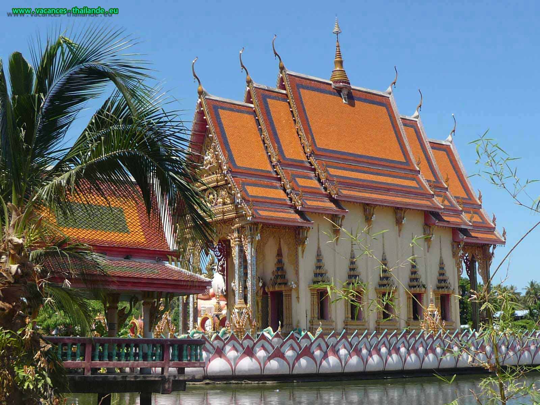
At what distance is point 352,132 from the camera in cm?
2655

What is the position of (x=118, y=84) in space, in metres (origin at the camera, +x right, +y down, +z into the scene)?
(-1.75, -1.36, 8.95)

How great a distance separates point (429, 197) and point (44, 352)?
20095 mm

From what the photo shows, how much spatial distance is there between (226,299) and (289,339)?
6.52m

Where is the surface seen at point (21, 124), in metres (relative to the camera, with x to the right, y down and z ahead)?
(-2.93, -0.92, 9.17)

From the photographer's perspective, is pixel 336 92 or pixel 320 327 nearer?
pixel 320 327

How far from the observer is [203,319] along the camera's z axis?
88.7ft

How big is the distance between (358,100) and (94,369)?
18.9 m

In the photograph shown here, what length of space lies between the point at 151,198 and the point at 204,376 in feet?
31.9

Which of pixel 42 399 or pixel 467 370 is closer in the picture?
pixel 42 399

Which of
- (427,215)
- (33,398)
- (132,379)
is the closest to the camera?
(33,398)

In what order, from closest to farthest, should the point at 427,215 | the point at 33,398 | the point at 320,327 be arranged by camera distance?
1. the point at 33,398
2. the point at 320,327
3. the point at 427,215

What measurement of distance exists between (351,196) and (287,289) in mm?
3536

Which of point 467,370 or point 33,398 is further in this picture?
point 467,370

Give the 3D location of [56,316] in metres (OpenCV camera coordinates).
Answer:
(-7.91, 4.20, 28.73)

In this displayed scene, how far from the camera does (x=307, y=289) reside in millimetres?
23406

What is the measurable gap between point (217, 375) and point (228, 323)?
3.96 meters

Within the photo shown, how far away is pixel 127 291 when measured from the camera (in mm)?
12398

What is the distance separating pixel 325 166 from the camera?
2444 centimetres

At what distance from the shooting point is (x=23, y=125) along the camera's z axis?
30.1 ft

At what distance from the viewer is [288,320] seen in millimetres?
23234

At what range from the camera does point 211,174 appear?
2336 cm

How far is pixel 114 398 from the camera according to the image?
16.7 meters
